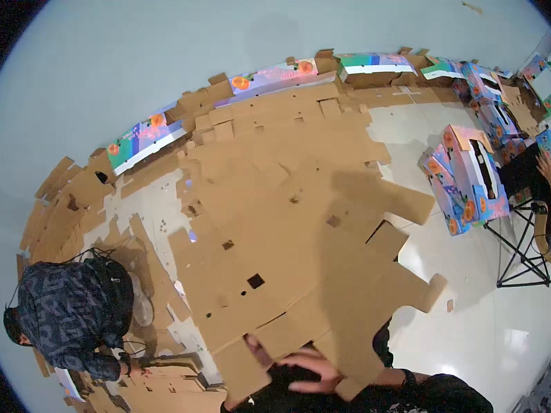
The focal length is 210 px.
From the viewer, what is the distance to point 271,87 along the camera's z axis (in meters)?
0.870

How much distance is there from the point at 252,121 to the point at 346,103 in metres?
0.462

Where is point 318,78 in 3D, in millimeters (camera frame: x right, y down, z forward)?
(195, -620, 866)

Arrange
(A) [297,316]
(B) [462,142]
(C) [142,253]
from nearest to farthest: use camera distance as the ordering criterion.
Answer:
(A) [297,316] < (B) [462,142] < (C) [142,253]

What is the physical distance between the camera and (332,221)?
1.794 feet

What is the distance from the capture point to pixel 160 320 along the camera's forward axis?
772 millimetres

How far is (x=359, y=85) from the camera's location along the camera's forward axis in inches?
37.30

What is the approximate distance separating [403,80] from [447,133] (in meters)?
0.620

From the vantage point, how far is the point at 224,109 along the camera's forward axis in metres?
0.914

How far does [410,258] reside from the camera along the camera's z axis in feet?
2.407

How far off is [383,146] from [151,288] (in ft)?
4.276

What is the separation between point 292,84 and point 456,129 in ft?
2.471

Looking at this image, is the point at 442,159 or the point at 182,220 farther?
the point at 182,220

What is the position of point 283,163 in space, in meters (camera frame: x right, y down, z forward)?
(0.028, -0.161, 0.787)

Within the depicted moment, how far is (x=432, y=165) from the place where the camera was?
2.329 feet

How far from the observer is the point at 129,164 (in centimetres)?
89.3

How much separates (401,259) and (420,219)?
45.2 cm

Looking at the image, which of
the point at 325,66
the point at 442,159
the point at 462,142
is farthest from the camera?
the point at 325,66

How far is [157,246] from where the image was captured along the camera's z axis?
0.904 m

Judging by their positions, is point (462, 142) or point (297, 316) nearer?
point (297, 316)

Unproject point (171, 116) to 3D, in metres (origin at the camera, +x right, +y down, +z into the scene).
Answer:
(-0.500, -0.433, 0.859)

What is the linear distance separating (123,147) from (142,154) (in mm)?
131
